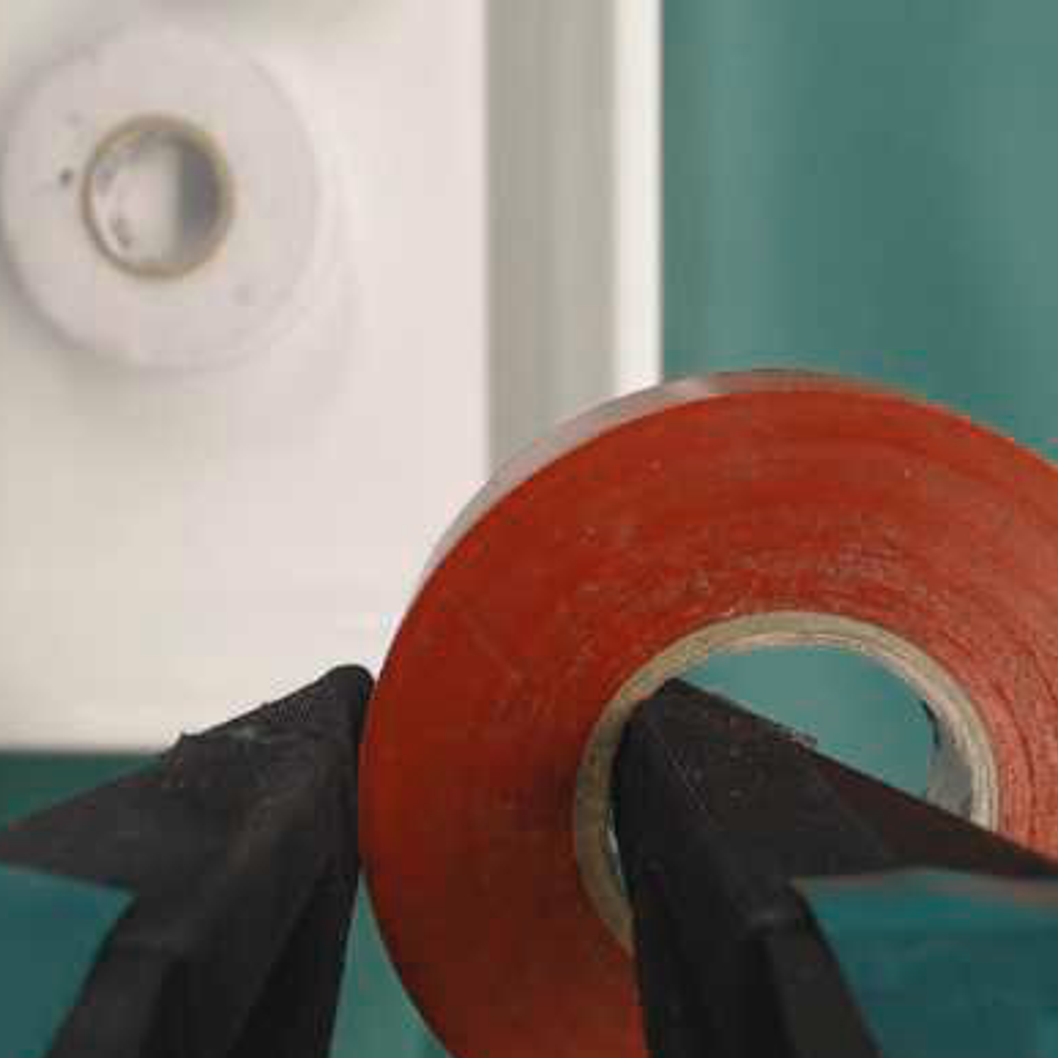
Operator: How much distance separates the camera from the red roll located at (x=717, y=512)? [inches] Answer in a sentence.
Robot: The red roll located at (x=717, y=512) has a depth from the camera of 5.5 inches.
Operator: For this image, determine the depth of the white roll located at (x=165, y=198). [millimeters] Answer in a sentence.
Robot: From the viewpoint of this photo, the white roll located at (x=165, y=198) is 417 millimeters away.
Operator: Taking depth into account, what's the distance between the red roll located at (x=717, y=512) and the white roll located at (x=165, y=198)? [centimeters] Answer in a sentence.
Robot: The distance of the red roll located at (x=717, y=512) from the white roll located at (x=165, y=198) is about 30.9 centimeters.
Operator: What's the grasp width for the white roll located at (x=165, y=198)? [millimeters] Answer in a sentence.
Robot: The physical width of the white roll located at (x=165, y=198) comes out to 76 millimeters.
